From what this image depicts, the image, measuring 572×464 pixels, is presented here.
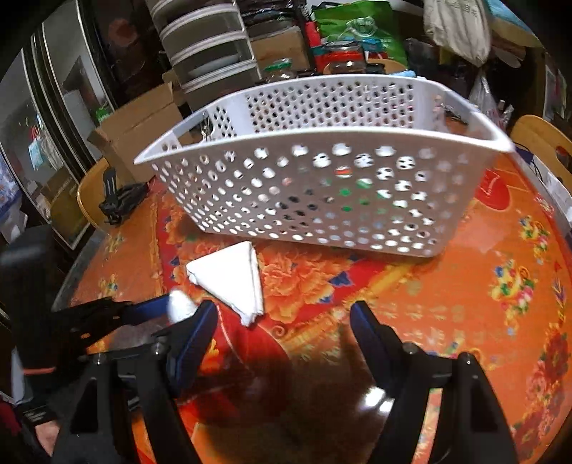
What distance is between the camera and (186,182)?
172 millimetres

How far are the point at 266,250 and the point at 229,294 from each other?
0.07 metres

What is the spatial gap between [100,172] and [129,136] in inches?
10.34

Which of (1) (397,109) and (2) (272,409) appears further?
(1) (397,109)

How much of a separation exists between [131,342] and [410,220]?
0.29 meters

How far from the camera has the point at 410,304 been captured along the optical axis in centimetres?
15.2

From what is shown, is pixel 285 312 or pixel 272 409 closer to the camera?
pixel 272 409

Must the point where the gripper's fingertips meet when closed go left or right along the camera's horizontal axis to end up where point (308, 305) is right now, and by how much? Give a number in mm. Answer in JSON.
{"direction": "right", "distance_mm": 20}

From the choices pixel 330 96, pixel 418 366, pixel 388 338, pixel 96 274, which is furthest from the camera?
pixel 96 274

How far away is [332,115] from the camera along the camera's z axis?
0.26 metres

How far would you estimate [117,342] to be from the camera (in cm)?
19.0

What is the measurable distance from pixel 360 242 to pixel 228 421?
18.0cm

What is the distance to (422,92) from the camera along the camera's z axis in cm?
18.1

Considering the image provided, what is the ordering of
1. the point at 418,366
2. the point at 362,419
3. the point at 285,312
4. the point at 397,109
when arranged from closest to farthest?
the point at 418,366 → the point at 362,419 → the point at 285,312 → the point at 397,109

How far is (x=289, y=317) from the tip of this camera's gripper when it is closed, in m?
0.05

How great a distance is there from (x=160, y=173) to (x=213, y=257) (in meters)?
0.10

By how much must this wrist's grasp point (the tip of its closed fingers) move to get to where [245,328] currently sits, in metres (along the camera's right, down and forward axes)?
(-0.033, 0.035, 0.047)

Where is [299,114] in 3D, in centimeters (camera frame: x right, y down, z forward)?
(2.4, -19.0, 27.8)

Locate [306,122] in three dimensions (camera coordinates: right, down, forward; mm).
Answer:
(34, -181, 288)

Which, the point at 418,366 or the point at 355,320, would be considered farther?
the point at 355,320

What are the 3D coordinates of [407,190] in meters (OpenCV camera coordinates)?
(0.072, -0.032, 0.111)

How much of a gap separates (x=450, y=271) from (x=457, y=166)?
114 millimetres

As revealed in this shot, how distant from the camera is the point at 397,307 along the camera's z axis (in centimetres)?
15.4

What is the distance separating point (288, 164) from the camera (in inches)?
4.82

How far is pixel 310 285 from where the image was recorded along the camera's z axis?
0.616ft

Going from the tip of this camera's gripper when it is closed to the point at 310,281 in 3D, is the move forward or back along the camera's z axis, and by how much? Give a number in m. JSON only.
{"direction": "forward", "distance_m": 0.061}

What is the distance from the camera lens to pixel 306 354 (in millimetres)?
151
